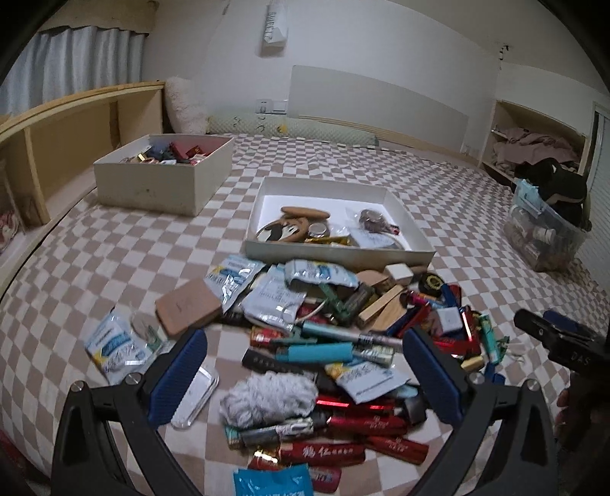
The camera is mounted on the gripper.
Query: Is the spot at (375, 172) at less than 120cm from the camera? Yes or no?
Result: yes
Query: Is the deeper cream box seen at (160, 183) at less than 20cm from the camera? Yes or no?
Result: no
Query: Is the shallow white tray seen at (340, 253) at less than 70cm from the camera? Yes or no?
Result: yes
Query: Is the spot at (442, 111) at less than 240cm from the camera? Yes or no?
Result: yes
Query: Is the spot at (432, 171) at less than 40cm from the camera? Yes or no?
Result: no
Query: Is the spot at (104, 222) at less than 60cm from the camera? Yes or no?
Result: yes
